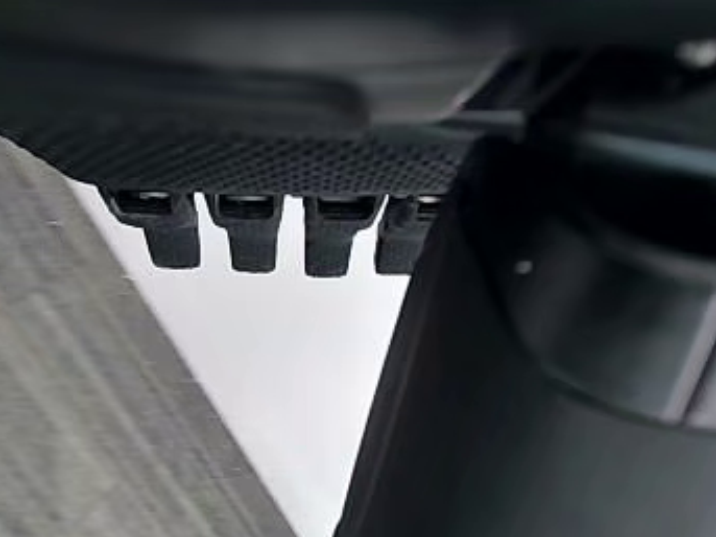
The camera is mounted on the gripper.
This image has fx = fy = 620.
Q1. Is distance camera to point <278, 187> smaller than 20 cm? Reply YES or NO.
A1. YES.

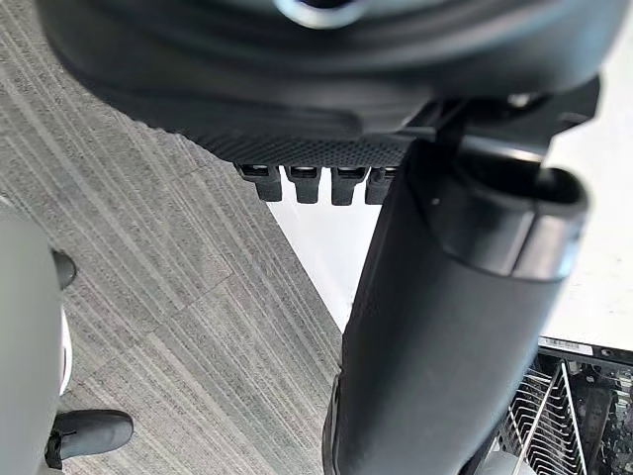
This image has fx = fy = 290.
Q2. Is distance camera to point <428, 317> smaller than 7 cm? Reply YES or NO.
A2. YES.

